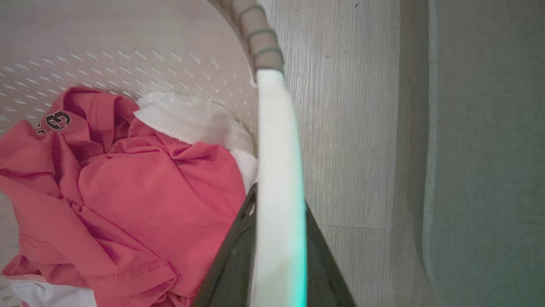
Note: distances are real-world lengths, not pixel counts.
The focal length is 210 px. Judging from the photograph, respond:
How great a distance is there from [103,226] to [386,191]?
33.2cm

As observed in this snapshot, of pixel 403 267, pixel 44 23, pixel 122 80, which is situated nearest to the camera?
pixel 44 23

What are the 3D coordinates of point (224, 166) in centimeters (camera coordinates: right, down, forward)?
(-3.7, 1.1, 16.7)

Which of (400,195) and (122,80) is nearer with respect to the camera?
(122,80)

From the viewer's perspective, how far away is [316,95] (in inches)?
13.29

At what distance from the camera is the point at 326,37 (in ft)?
1.13

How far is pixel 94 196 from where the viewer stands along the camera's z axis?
0.15 metres

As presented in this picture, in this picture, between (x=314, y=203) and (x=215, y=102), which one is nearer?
(x=215, y=102)

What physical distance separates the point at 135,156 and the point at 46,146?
0.07 metres

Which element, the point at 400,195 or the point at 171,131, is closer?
the point at 171,131

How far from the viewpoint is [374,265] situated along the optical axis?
304mm

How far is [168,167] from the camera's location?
16.1 cm

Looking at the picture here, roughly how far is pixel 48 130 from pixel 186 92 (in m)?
0.12

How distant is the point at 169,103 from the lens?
17.2 cm

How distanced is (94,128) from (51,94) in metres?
0.05

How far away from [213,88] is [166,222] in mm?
106

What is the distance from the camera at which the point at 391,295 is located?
0.30 m

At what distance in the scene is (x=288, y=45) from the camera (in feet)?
1.15

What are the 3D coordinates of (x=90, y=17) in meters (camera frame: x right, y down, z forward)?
(-0.109, -0.081, 0.122)

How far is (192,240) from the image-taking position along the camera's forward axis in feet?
0.50

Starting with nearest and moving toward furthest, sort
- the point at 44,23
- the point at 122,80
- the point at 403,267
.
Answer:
the point at 44,23 < the point at 122,80 < the point at 403,267

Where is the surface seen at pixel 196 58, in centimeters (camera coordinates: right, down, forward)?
(-5.0, -6.2, 13.8)

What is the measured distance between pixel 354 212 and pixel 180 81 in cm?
28.5
